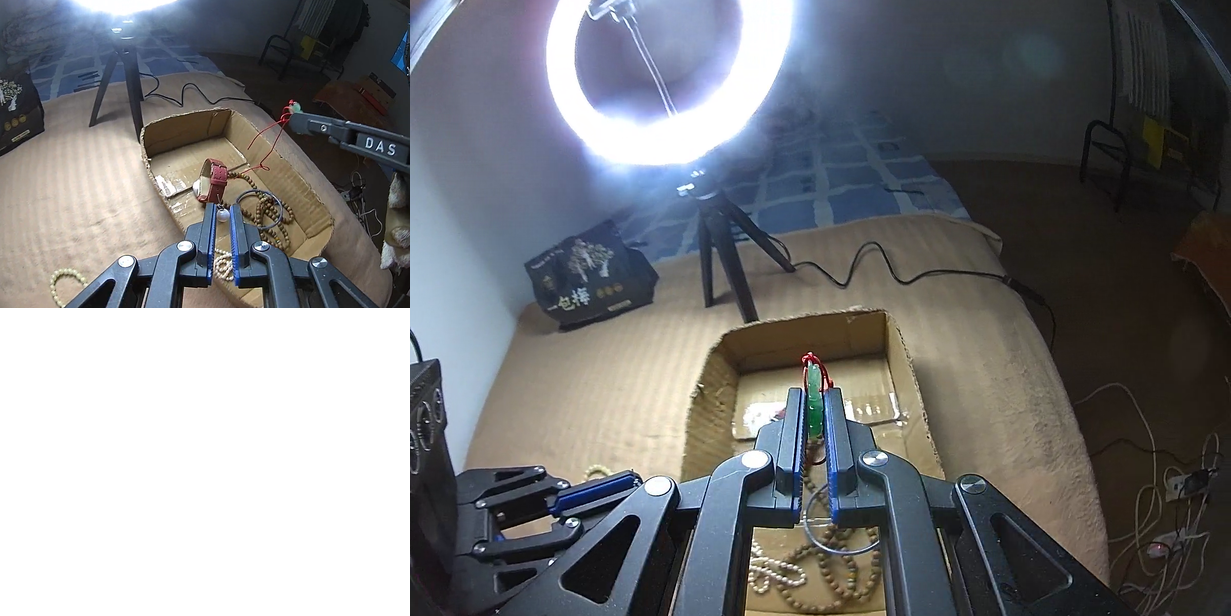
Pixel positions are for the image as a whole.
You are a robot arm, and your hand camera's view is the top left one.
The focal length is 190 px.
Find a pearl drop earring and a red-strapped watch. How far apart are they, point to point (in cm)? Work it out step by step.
Pearl drop earring: pixel (223, 216), depth ≈ 22.8 cm
Red-strapped watch: pixel (216, 179), depth ≈ 22.2 cm
Offset in the image plane ≈ 4.7 cm
Depth offset = 22.8 - 22.2 = 0.6 cm
Straight-line distance = √(offset in the image plane² + depth offset²) = √(4.7² + 0.6²) = 4.7 cm
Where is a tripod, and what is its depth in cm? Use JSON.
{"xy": [133, 90], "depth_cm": 25.8}
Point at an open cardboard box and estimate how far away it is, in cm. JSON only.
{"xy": [298, 182], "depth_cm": 26.4}
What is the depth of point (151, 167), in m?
0.27
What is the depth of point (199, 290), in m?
0.18
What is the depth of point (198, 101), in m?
0.43
